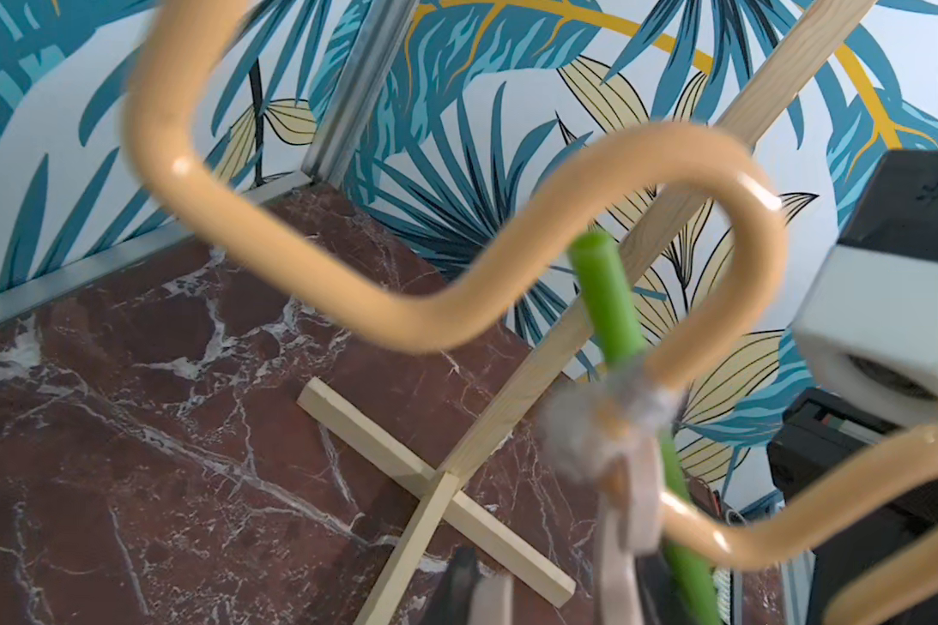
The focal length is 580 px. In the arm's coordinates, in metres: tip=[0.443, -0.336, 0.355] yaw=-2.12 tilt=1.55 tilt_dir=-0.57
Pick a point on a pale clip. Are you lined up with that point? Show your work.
Pale clip: pixel (625, 525)
Going straight down, the gripper lands at: (550, 562)
Error right in the picture ≈ 0.002 m
Error up in the picture ≈ -0.003 m
Picture right, in the arm's axes = (cos(yaw), sin(yaw)) = (cos(-2.12), sin(-2.12)) = (-0.522, -0.853)
Picture up, in the arm's axes = (-sin(yaw), cos(yaw)) = (0.853, -0.522)
Move = error right * picture right + error up * picture up = 0.002 * (-0.522, -0.853) + (-0.003) * (0.853, -0.522) = (-0.004, 0.000) m
Goal = tip + move = (0.443, -0.336) + (-0.004, 0.000) = (0.439, -0.336) m
Distance to move = sqrt((-0.004)^2 + 0.000^2) = 0.004 m
Lined up (within 0.02 m)? 0.004 < 0.02, so yes
